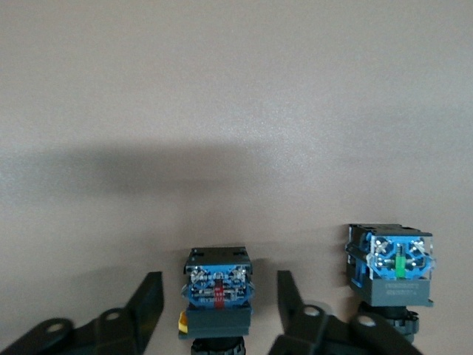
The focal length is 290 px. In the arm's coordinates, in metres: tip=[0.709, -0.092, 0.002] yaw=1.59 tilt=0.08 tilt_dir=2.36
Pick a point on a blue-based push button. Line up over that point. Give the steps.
Blue-based push button: at (218, 284)
Going straight down, the gripper lands at: (219, 282)
Gap right in the picture ≈ 0.000 m
Gap up in the picture ≈ 0.008 m
Picture right, in the arm's axes = (cos(yaw), sin(yaw)) = (cos(1.59), sin(1.59)) = (-0.019, 1.000)
Picture up, in the arm's axes = (-sin(yaw), cos(yaw)) = (-1.000, -0.019)
Move = gap right × picture right + gap up × picture up = 0.000 × (-0.019, 1.000) + 0.008 × (-1.000, -0.019) = (-0.008, 0.000) m
New position = tip + move = (0.709, -0.092) + (-0.008, 0.000) = (0.701, -0.092) m
Length of the move = √((-0.008)² + 0.000²) = 0.008 m
Already lined up (within 0.02 m)? 0.008 < 0.02, so yes
